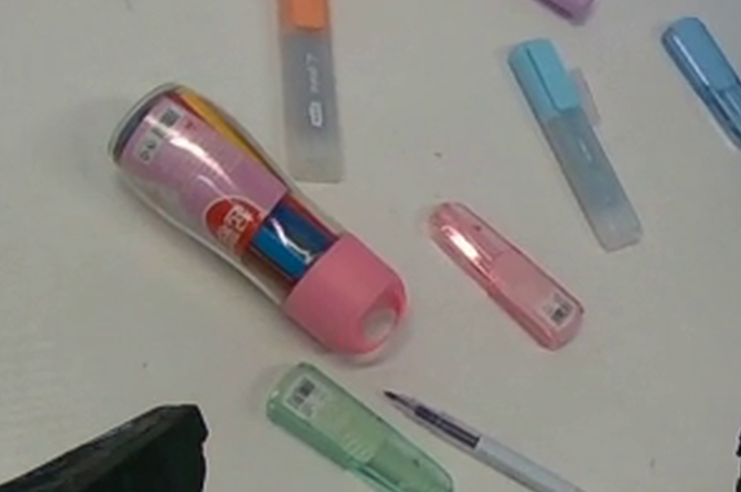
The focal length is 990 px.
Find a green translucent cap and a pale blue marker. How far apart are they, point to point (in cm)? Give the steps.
Green translucent cap: at (360, 438), depth ≈ 39.9 cm
Pale blue marker: at (573, 141), depth ≈ 49.5 cm
Offset across the image ≈ 16.6 cm
Depth offset = 49.5 - 39.9 = 9.6 cm
Distance = √(offset across the image² + depth offset²) = √(16.6² + 9.6²) = 19.2 cm
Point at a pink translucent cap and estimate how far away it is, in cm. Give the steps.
Position in the image: (506, 274)
Edge pixels: (432, 209), (573, 335)
Size in the image = √((573 - 432)² + (335 - 209)²) = 189 px
Real size ≈ 8.7 cm
Distance = focal length · real size / size in the image = 990 · 8.7 / 189 = 45.6 cm
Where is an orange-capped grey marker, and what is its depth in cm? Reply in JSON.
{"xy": [307, 66], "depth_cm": 45.2}
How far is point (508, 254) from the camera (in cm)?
45.9
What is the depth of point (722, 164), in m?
0.541
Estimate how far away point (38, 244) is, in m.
0.391
